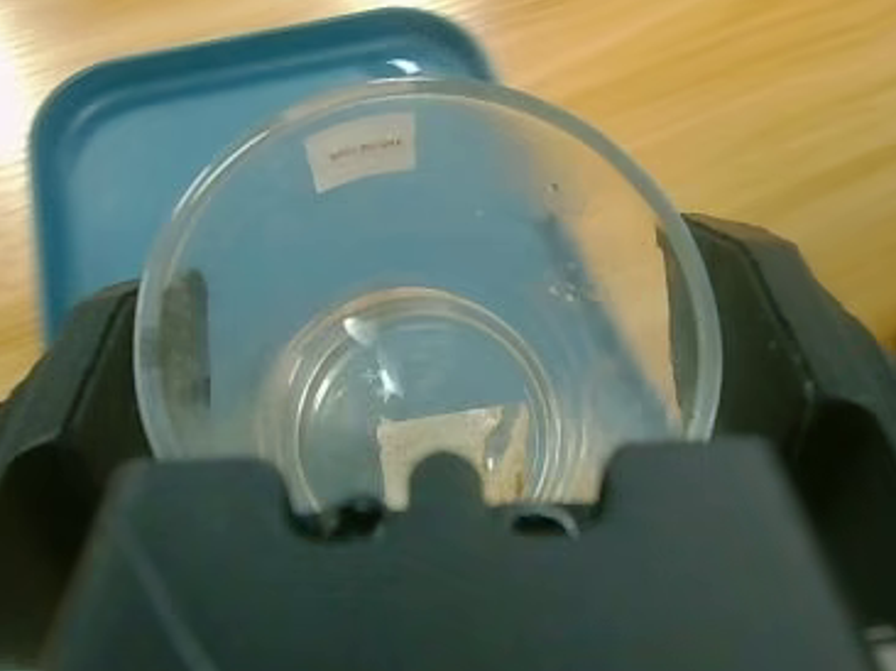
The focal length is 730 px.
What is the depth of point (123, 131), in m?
0.271
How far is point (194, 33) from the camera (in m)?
0.294
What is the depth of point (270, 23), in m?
0.297
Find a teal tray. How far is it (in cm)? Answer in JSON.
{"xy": [126, 143], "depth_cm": 26.9}
